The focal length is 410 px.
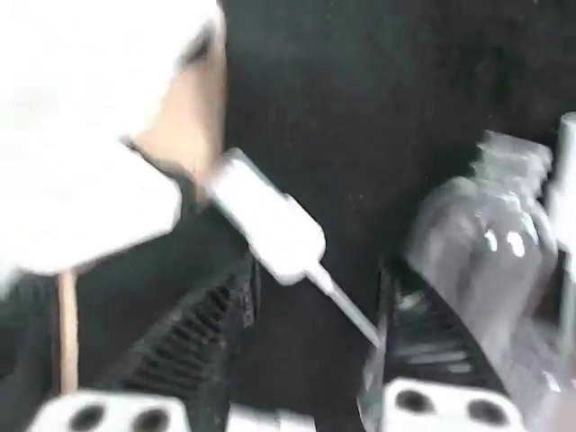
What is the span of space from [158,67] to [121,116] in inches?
0.82

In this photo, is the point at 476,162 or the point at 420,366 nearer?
the point at 420,366

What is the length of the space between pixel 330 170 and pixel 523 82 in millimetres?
73

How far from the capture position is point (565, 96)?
0.474 ft

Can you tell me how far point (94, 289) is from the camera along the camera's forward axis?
16.1 centimetres

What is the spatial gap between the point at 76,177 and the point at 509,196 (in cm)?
14.5

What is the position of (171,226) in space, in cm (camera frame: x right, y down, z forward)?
(-4.1, 0.6, 15.2)

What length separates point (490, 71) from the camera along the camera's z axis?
0.460ft

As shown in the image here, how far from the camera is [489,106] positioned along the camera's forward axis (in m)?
0.144

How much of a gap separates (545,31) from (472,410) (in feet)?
0.417

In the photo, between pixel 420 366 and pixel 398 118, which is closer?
pixel 420 366

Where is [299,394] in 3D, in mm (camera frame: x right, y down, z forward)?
(7, 82, 183)

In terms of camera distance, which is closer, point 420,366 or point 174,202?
point 420,366

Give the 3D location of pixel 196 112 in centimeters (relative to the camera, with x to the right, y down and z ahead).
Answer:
(-2.9, -3.4, 14.0)

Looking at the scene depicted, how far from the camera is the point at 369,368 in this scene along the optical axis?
0.179 metres

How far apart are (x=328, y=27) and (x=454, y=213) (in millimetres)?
72

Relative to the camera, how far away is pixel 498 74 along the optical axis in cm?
14.1

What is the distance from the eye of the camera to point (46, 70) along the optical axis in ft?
0.434

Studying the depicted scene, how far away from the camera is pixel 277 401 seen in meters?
0.184

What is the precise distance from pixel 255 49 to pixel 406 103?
0.055 m

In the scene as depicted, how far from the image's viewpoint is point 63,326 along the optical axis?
162mm
